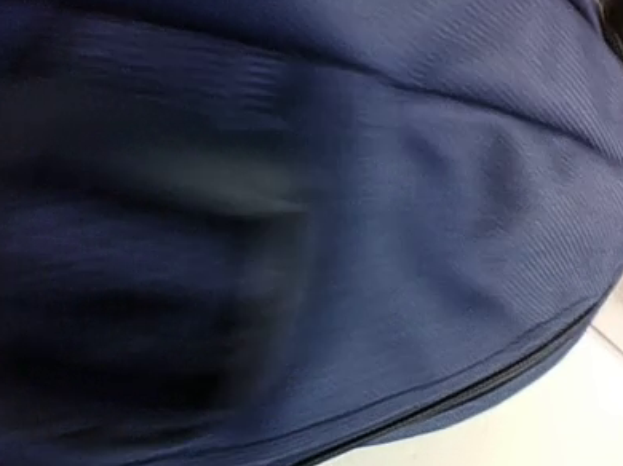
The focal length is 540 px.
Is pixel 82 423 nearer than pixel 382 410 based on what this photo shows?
Yes

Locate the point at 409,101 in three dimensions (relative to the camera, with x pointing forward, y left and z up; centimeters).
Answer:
(8.3, -1.6, 2.1)

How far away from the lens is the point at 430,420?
0.116 meters

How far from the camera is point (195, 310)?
79 millimetres

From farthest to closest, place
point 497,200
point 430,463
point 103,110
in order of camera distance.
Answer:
1. point 430,463
2. point 497,200
3. point 103,110

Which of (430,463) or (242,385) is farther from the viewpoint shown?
(430,463)

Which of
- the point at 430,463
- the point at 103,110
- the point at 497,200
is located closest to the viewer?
the point at 103,110

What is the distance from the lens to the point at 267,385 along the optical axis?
0.276 feet

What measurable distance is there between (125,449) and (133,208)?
4.0 centimetres

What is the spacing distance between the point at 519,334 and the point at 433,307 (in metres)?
0.031

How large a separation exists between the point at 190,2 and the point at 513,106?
0.192ft

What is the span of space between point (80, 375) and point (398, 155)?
0.060m

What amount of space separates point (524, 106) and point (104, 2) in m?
0.073

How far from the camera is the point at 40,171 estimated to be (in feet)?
0.220

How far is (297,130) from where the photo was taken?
7.7cm

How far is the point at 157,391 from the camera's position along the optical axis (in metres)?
0.079

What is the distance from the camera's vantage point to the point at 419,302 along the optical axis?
95mm

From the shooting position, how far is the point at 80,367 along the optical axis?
75mm

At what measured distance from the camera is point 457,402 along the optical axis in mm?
116

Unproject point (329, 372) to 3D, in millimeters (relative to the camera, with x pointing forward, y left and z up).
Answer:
(90, -3, -23)

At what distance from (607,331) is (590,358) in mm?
30

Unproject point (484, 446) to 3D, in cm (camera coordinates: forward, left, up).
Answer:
(23.9, -8.4, -10.1)
